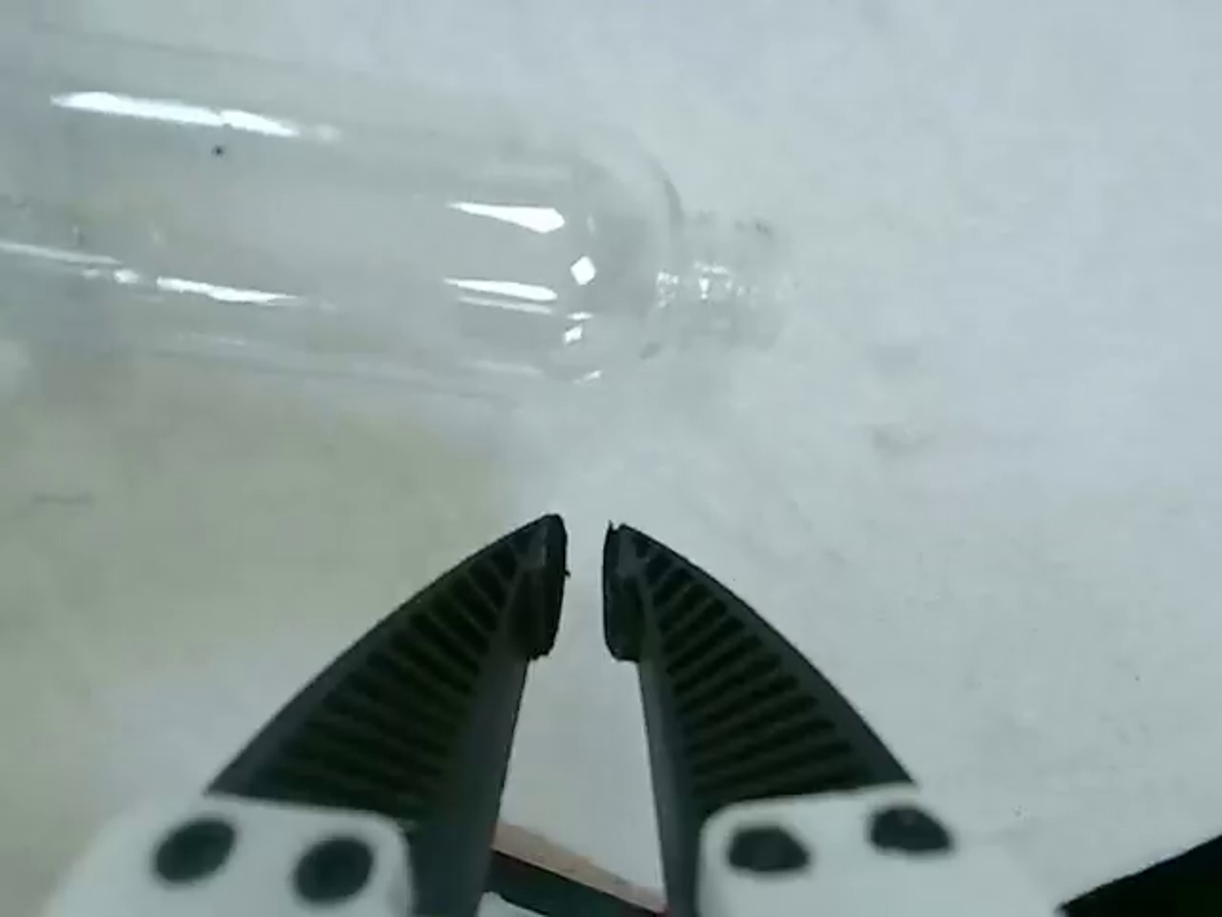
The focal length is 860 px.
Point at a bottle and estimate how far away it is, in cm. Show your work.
Position in the image: (205, 205)
Edges: (357, 373), (391, 90)
Apparent span = √((391 - 357)² + (373 - 90)²) = 285 px
True span ≈ 4.7 cm
Distance from the camera = focal length × true span / apparent span = 860 × 4.7 / 285 = 14.2 cm
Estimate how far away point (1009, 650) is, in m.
0.173
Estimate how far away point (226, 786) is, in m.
0.082
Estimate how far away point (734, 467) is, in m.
0.160
